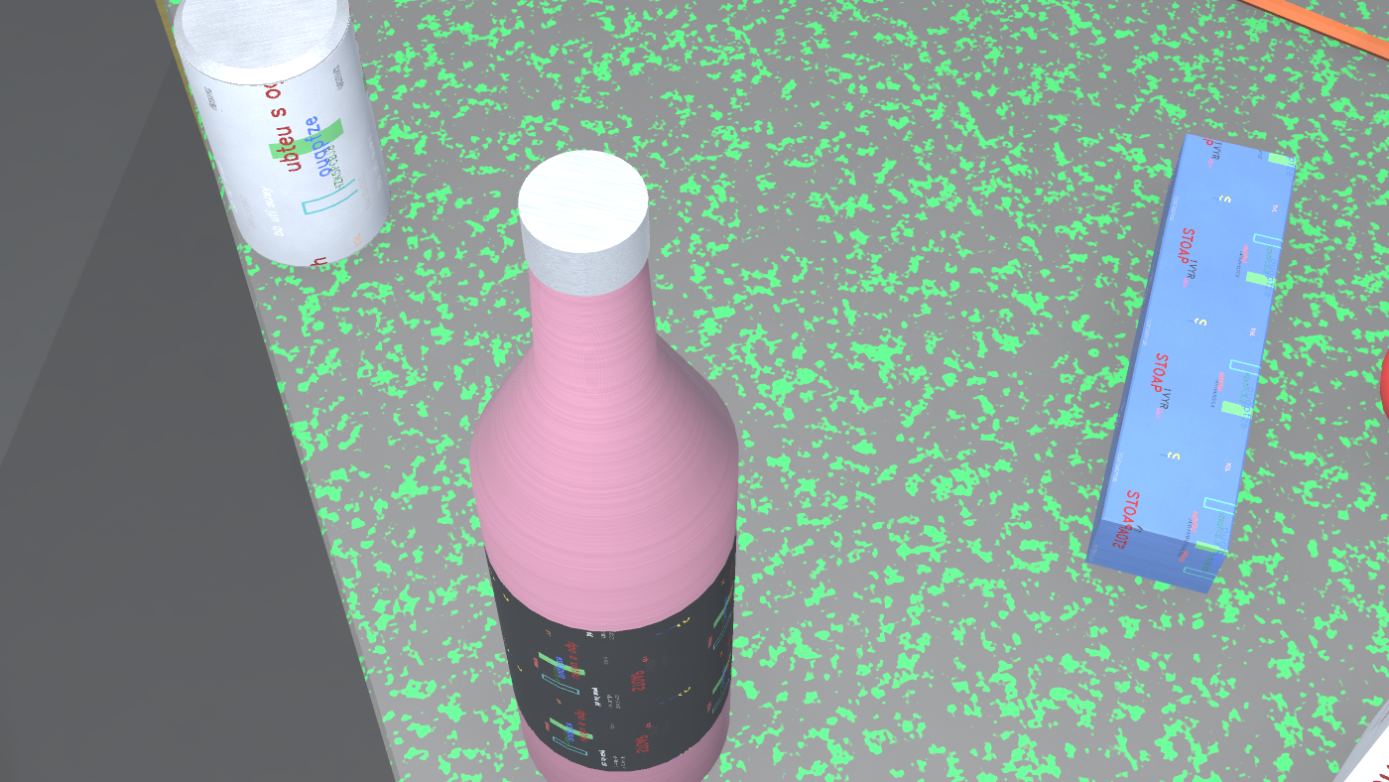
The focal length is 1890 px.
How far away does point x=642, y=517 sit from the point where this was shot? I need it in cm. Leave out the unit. 50.4
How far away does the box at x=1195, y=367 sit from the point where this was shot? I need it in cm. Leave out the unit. 72.7
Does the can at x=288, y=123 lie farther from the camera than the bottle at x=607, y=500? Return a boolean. true
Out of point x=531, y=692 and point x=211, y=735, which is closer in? point x=531, y=692
